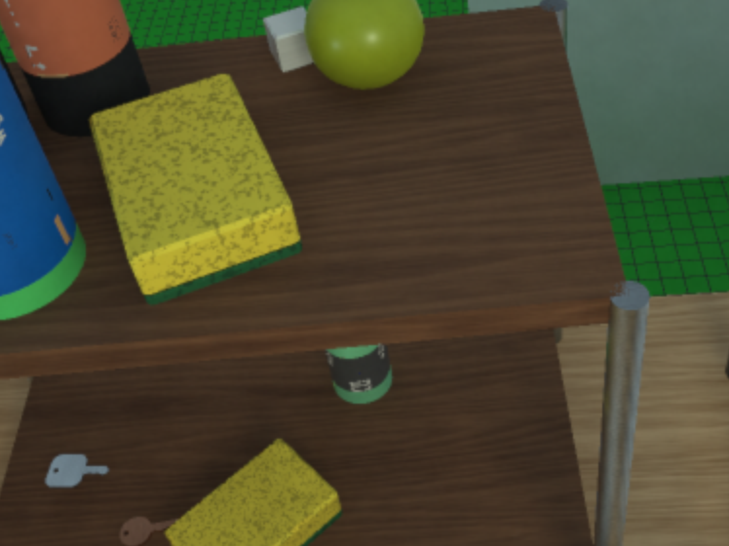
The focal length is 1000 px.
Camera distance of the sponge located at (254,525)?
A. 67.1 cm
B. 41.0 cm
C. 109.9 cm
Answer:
A. 67.1 cm
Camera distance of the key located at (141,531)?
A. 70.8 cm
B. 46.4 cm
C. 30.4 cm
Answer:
A. 70.8 cm
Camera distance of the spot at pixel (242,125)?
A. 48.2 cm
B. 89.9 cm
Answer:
A. 48.2 cm
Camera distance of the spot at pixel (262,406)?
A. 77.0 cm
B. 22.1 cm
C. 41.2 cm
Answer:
A. 77.0 cm
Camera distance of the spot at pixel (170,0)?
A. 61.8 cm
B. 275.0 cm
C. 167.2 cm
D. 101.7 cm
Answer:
B. 275.0 cm
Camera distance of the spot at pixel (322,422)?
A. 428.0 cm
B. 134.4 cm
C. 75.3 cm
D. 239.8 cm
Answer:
C. 75.3 cm
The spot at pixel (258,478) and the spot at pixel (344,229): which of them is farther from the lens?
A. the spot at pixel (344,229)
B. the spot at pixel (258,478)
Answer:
B. the spot at pixel (258,478)
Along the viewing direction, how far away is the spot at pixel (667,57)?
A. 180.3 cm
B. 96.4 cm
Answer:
A. 180.3 cm
